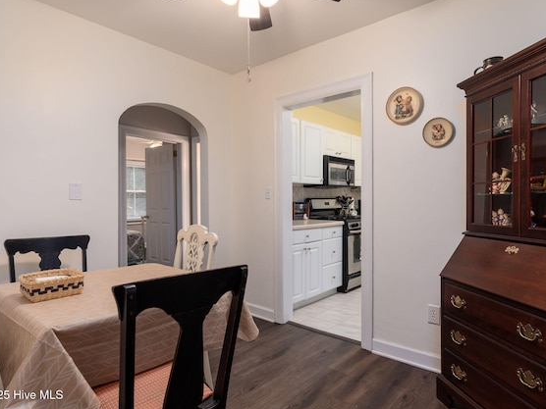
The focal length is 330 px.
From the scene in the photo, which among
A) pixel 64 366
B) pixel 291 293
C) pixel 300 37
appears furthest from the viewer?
pixel 291 293

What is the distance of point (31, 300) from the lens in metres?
1.41

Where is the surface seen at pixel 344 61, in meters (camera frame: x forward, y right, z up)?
(2.72, 0.60, 1.20)

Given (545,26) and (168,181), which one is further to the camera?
(168,181)

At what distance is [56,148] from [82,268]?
0.88 meters

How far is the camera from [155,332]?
4.36ft

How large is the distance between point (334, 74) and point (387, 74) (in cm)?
49

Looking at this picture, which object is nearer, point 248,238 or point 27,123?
point 27,123

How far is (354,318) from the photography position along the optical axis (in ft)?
10.8

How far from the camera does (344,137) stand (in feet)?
16.3

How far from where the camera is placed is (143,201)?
7799 mm

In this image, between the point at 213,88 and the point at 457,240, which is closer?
the point at 457,240

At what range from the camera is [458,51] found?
213cm

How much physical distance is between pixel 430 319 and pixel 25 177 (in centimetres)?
294

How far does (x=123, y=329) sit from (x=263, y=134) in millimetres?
2711

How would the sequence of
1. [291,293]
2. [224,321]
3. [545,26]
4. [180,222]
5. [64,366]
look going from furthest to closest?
1. [180,222]
2. [291,293]
3. [545,26]
4. [224,321]
5. [64,366]

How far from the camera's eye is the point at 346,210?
16.4ft

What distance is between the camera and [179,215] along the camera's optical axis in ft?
14.4

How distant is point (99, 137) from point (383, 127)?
222cm

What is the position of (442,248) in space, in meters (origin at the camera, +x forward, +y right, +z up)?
(2.21, 1.17, -0.31)

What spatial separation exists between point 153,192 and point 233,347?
4041mm

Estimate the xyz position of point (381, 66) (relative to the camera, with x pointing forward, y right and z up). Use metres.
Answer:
(2.50, 0.84, 1.07)

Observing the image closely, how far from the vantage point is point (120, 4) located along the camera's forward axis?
91.8 inches
